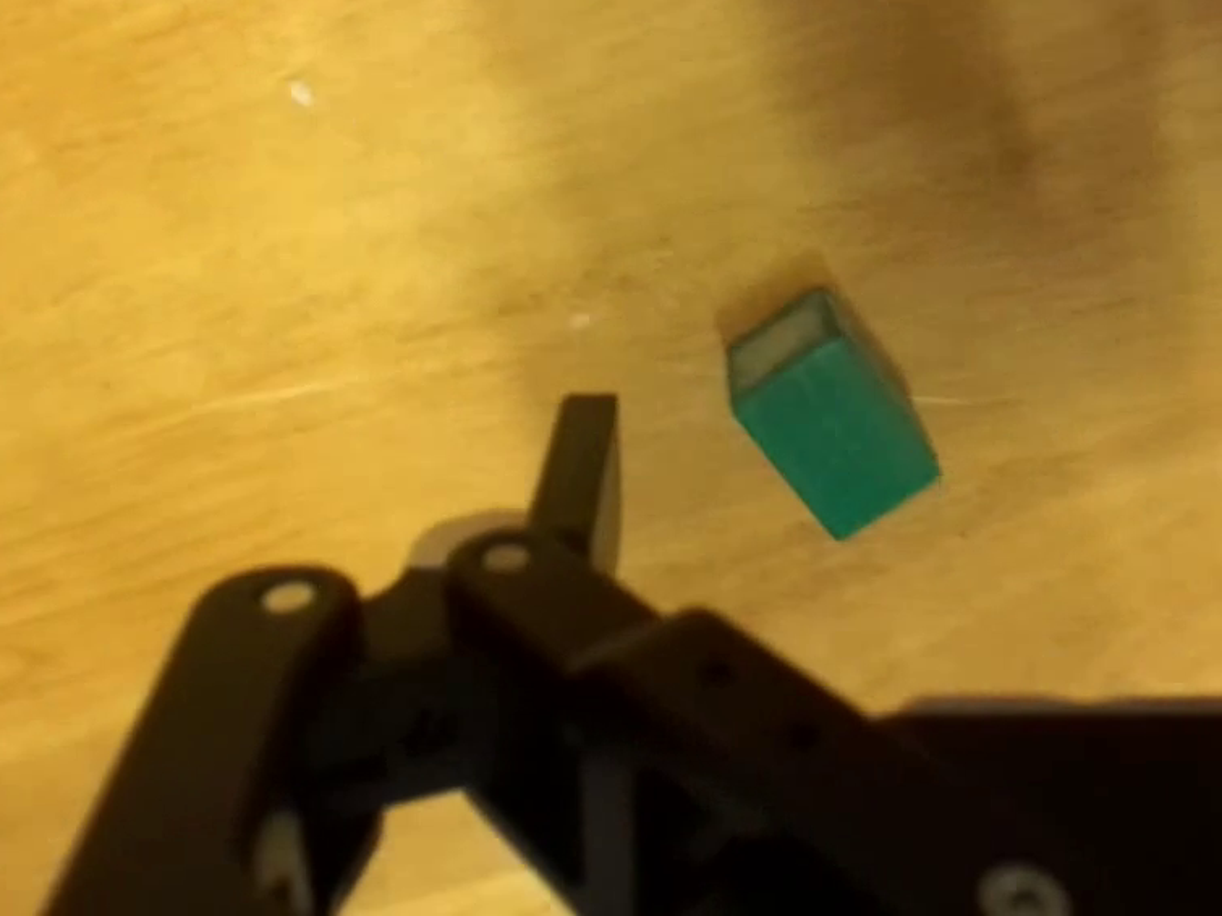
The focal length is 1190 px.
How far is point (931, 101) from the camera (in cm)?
25.5
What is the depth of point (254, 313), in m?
0.266
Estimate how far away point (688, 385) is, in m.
0.275
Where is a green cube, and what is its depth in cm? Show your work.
Pixel: (821, 403)
Edges: (762, 324), (899, 505)
Apparent span = sqrt((899 - 762)^2 + (505 - 324)^2) = 227 px
Physical span ≈ 4.9 cm
Depth = focal length * physical span / apparent span = 1190 * 4.9 / 227 = 25.7 cm
